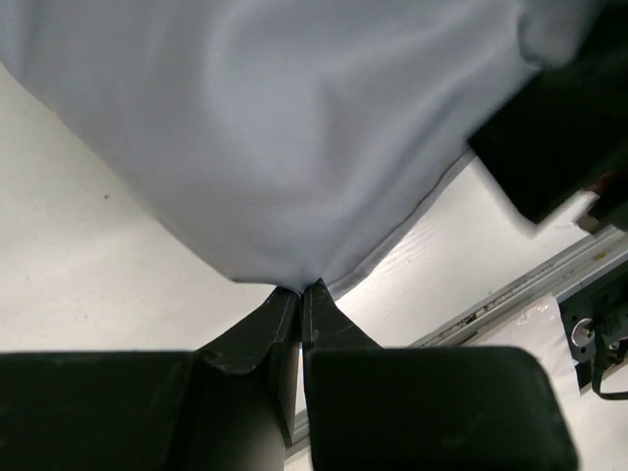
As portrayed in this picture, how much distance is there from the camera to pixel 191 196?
181 millimetres

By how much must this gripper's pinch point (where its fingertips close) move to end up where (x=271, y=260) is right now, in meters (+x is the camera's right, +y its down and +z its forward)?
(-0.015, -0.006, 0.033)

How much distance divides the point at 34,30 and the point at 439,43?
0.638 ft

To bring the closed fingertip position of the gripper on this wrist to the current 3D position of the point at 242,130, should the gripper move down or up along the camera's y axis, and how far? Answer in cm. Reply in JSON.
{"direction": "up", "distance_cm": 6.4}

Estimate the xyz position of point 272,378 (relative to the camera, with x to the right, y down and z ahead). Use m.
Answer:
(-0.008, 0.026, 0.071)

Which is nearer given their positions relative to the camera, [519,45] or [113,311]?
[519,45]

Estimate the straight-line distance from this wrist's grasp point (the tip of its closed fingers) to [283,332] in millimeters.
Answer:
59

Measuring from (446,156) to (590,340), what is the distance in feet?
1.000

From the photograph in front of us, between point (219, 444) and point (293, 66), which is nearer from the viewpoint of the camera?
point (219, 444)

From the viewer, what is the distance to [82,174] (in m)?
0.230

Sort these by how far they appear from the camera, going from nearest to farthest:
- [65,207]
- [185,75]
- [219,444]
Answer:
[219,444] < [185,75] < [65,207]

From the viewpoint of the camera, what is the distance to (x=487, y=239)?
31.8cm

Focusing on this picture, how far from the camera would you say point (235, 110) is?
168 mm

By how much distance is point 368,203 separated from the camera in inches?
7.60

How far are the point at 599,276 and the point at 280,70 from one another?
36.4 centimetres

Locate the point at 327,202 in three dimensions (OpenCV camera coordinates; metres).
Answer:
(0.006, -0.018, 0.186)

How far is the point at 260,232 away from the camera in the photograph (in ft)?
0.603

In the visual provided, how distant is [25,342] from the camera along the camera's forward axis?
0.240 metres

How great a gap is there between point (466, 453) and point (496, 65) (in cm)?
19.0

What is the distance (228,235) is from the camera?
0.614 feet

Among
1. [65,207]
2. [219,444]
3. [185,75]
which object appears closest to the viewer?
[219,444]

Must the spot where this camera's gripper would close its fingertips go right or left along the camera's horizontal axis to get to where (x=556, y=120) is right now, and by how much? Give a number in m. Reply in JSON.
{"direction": "right", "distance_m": 0.096}

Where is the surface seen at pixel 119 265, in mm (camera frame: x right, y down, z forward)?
(-126, 17, 246)

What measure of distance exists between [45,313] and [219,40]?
0.200m

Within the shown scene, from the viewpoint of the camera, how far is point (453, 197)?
0.302 meters

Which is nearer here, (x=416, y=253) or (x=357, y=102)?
(x=357, y=102)

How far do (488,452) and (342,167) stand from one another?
166mm
